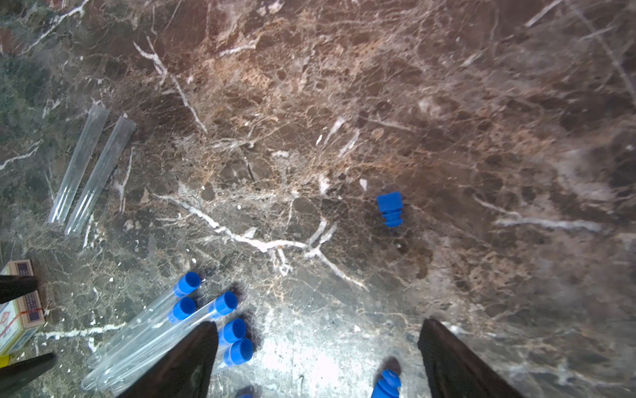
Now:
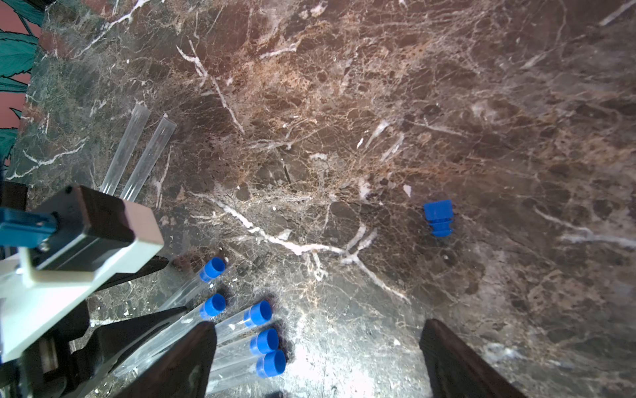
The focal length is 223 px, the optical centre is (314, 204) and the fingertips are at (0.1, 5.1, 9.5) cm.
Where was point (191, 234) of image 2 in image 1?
[157, 237]
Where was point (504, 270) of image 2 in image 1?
[449, 254]
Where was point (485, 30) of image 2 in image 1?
[429, 29]
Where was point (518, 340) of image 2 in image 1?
[462, 317]
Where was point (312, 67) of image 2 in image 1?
[271, 65]
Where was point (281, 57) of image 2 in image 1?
[241, 54]
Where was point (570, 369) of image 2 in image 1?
[503, 339]
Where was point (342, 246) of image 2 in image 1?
[305, 241]
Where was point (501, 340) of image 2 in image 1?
[447, 318]
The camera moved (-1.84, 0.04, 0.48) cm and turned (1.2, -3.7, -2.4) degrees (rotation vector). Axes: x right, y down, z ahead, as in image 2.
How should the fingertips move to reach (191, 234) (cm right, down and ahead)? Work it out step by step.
Same point in image 1: (157, 237)
Lens distortion: small
With the camera's turn undone = (157, 237) rotated by (-1.2, 3.7, 2.4) degrees = (176, 234)
Parallax in x = 176 - 191 = -15 px
Pixels from centre = 176 - 314 = -138 px
Depth = (focal length × move right - pixels from centre × move ahead) / parallax = (223 × (-1.84) - (-138) × 0.48) / (-15) = (-410.32 - (-66.24)) / (-15) = -344.08 / (-15) = 22.9 cm
Right of the camera ≈ -12.7 cm
Down from the camera ≈ 2.9 cm
Offset = (right, down, depth) - fingertips = (-12.7, 2.9, 22.9) - (0.1, 5.1, 9.5) = (-12.8, -2.2, 13.4) cm
Would the fingertips close on that exact spot? no
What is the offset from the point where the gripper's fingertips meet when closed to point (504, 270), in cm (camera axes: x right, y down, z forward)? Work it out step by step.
Same point in image 1: (449, 254)
Lens distortion: small
With the camera's turn undone = (449, 254) rotated by (-1.2, 3.7, 2.4) degrees = (468, 267)
Parallax in x = 468 - 504 = -36 px
Pixels from centre = 468 - 314 = 154 px
Depth = (focal length × move right - pixels from centre × move ahead) / parallax = (223 × (-1.84) - 154 × 0.48) / (-36) = (-410.32 - 73.92) / (-36) = -484.24 / (-36) = 13.5 cm
Right of the camera ≈ 11.5 cm
Down from the camera ≈ 3.7 cm
Offset = (right, down, depth) - fingertips = (11.5, 3.7, 13.5) - (0.1, 5.1, 9.5) = (11.4, -1.4, 4.0) cm
Would the fingertips close on that exact spot? no
